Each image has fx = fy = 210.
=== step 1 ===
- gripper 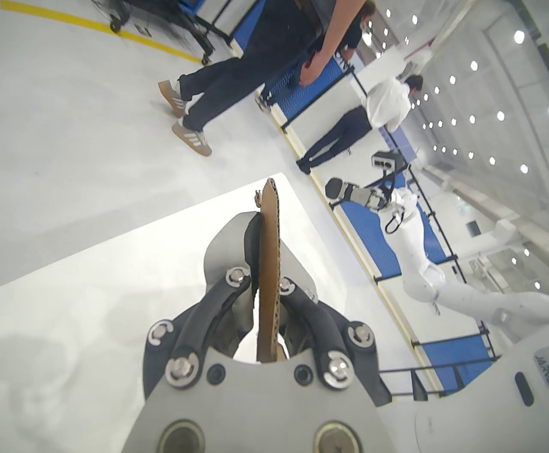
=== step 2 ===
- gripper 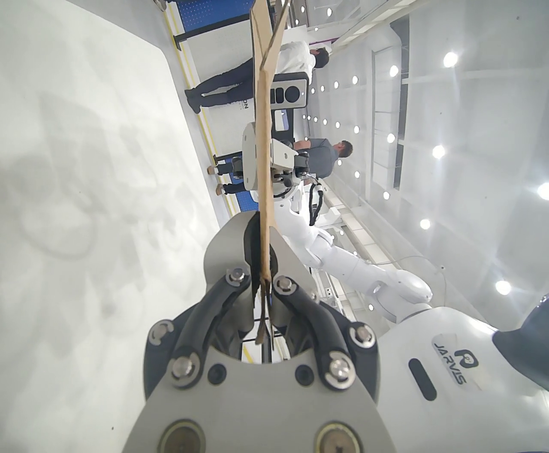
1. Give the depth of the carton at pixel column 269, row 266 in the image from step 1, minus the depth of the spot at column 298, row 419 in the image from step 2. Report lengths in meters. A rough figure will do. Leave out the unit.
0.05
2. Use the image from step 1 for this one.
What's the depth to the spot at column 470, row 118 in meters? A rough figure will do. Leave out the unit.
3.93
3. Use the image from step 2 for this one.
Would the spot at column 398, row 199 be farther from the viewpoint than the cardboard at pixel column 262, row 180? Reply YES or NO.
YES
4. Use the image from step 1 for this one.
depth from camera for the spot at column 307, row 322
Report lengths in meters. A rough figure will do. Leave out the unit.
0.07
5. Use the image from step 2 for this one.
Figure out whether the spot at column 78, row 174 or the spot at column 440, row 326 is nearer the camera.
spot at column 78, row 174
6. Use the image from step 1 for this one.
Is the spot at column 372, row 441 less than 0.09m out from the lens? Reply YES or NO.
YES
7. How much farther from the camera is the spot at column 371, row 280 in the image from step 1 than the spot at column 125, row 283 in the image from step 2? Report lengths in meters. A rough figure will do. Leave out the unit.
3.06
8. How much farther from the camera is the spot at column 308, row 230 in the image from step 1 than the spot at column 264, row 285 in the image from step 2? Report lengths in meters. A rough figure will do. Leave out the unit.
0.72
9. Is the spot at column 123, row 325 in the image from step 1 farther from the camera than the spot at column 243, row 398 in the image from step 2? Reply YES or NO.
YES
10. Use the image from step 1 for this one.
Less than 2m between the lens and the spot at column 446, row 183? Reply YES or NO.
NO
